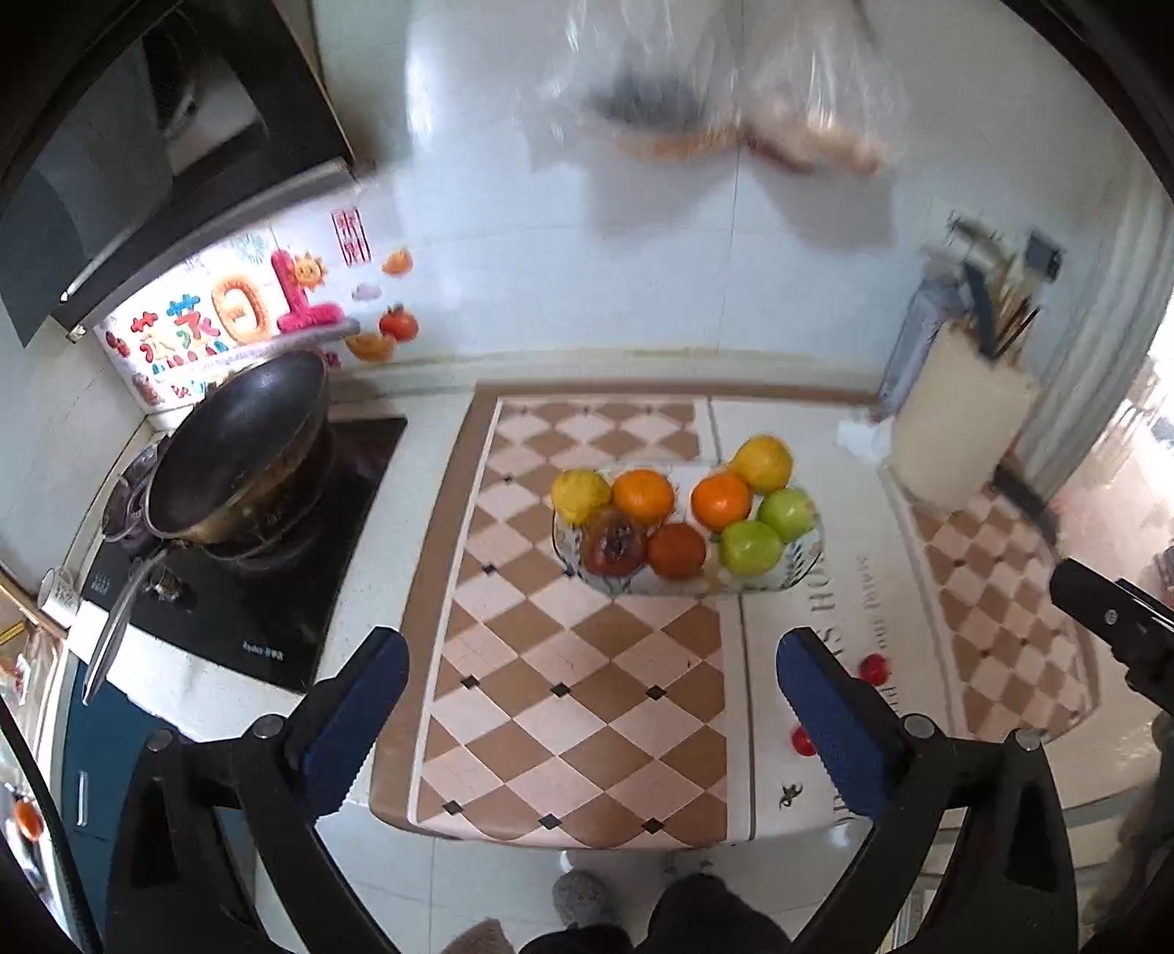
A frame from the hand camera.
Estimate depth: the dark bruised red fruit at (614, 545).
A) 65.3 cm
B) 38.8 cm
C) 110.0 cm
B
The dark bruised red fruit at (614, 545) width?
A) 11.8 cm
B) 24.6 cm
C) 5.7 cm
C
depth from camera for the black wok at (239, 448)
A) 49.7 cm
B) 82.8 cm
A
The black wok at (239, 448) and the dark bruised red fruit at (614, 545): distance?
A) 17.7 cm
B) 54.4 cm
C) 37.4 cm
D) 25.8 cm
B
